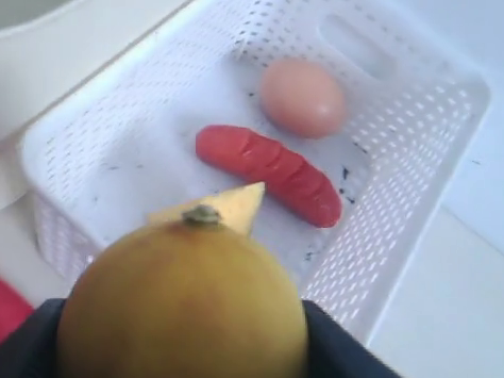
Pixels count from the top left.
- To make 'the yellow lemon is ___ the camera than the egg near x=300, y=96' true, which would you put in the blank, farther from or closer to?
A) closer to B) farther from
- A)
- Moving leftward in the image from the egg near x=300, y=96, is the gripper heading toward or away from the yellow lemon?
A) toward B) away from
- A)
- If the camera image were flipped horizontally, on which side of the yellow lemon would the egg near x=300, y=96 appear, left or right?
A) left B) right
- A)
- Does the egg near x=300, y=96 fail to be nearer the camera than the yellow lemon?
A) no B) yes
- B)
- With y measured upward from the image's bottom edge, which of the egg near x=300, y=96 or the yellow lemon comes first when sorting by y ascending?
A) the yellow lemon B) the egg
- A)
